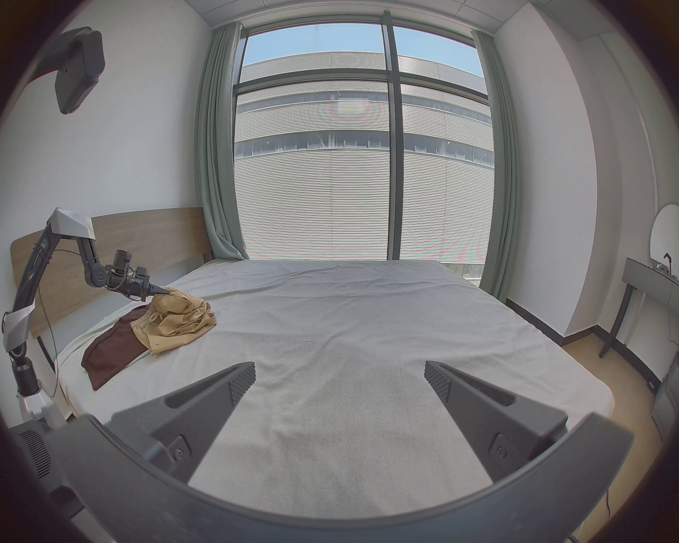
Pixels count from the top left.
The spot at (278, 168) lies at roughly 4.4 feet from the camera.
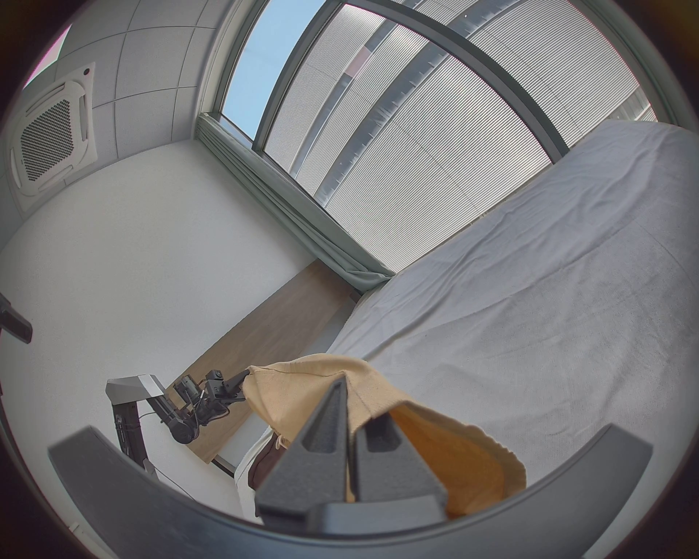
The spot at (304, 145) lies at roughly 3.9 feet from the camera.
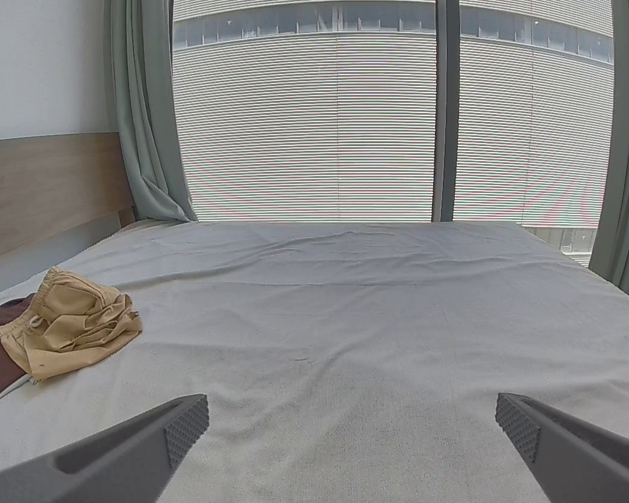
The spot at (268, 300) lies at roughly 2.5 feet from the camera.
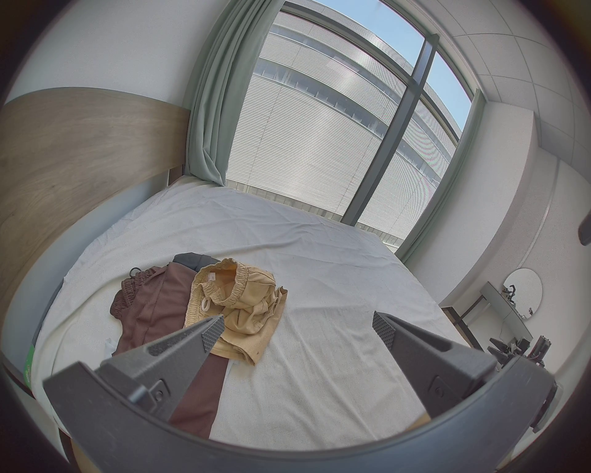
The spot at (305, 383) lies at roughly 1.0 feet from the camera.
